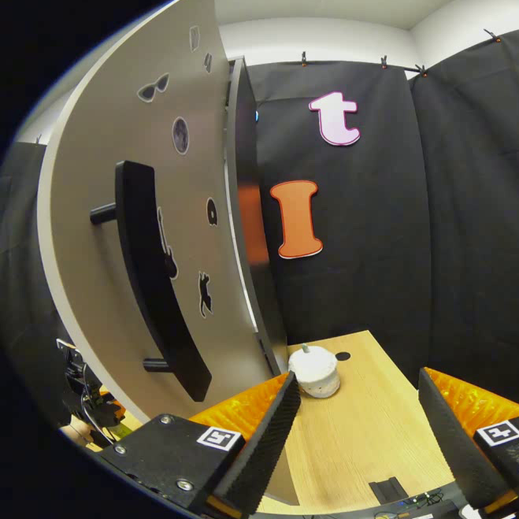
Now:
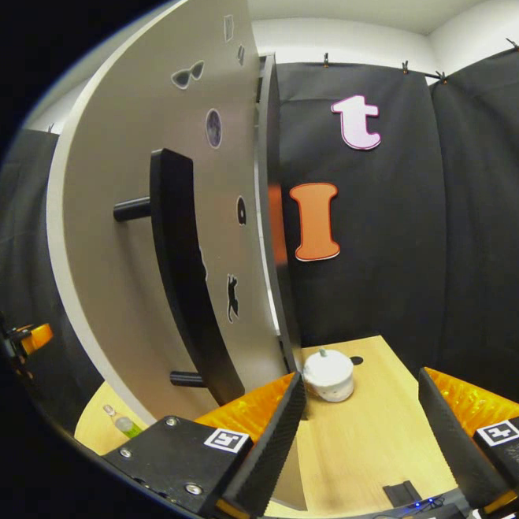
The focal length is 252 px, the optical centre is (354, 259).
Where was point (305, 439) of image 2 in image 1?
[293, 435]
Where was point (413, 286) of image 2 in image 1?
[399, 280]
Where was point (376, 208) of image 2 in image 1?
[357, 203]
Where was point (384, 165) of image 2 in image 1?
[364, 160]
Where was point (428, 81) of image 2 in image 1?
[408, 75]
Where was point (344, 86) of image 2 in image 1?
[322, 83]
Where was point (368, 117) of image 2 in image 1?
[347, 113]
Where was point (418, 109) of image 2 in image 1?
[397, 103]
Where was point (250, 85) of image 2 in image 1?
[219, 89]
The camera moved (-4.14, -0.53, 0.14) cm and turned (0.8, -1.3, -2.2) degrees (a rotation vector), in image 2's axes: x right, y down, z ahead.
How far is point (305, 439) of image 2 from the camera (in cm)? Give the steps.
Same point in image 1: (293, 435)
Lens distortion: too large to triangulate
Depth by eye: about 47.4 cm
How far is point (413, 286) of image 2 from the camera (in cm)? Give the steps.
Same point in image 1: (399, 280)
Lens distortion: small
Without the rotation = (399, 280) rotated by (-0.8, 1.3, 2.2) degrees = (404, 285)
Shift in x = 404 - 413 = -9 px, too small to triangulate
Depth by eye: about 103.7 cm
